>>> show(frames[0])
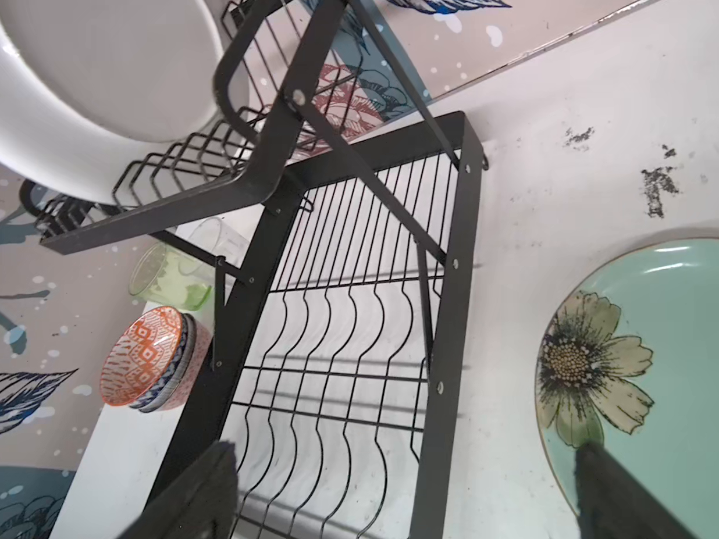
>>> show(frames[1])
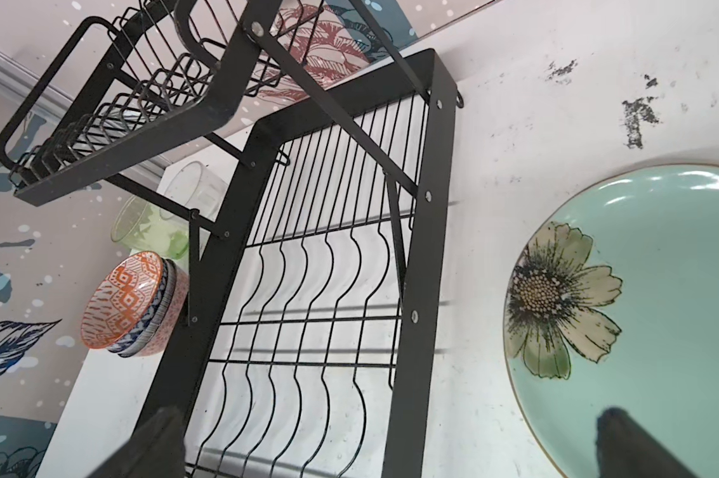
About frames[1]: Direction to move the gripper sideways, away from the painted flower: left.
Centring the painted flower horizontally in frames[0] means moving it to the left.
